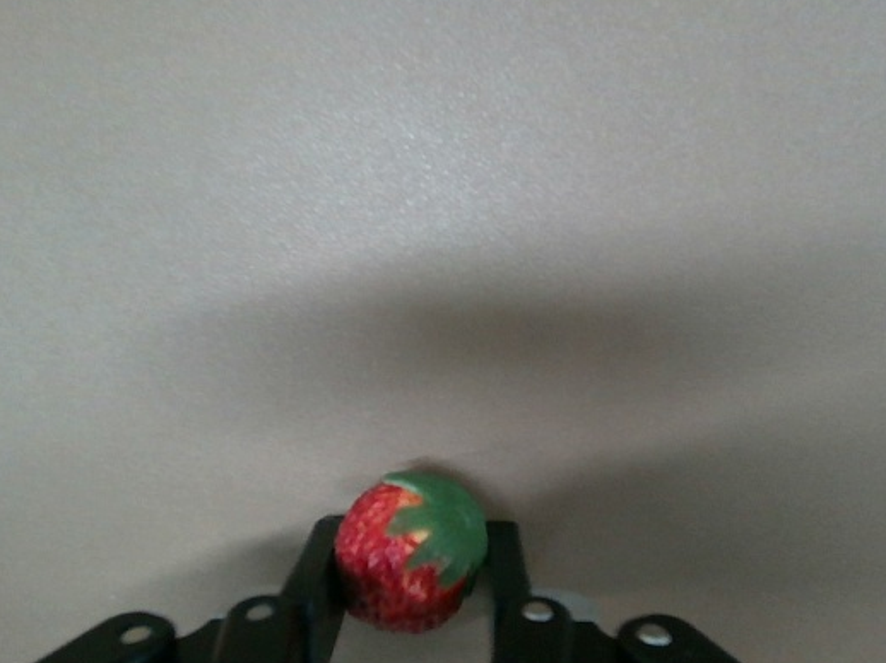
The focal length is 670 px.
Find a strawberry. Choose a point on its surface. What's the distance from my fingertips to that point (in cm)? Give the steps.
Where the fingertips would meet: at (413, 560), depth ~ 16.4 cm
Strawberry: at (413, 533), depth ~ 13.4 cm
Forward = object depth - fingertip depth = 13.4 - 16.4 = -3.0 cm
Right of the fingertips ~ 0.2 cm
Down from the fingertips ~ -1.7 cm
Distance = sqrt(forward**2 + right**2 + down**2) = sqrt((-3.0)**2 + 0.2**2 + (-1.7)**2) = 3.5 cm
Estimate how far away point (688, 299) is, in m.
0.149
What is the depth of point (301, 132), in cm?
14.9
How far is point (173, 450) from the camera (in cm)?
15.7
